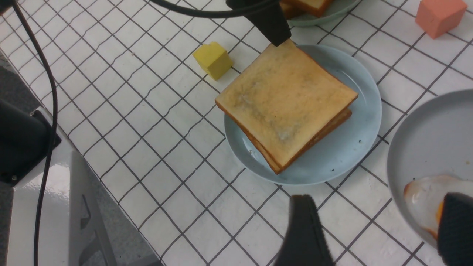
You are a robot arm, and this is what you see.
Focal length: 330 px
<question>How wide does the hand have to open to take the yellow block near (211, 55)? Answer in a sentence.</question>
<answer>It's about 49 millimeters across.</answer>
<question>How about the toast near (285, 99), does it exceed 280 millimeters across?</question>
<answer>No.</answer>
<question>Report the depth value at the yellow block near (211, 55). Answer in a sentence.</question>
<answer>The yellow block near (211, 55) sits about 460 millimeters away.</answer>
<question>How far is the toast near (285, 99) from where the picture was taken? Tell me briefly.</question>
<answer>Approximately 387 millimeters.</answer>
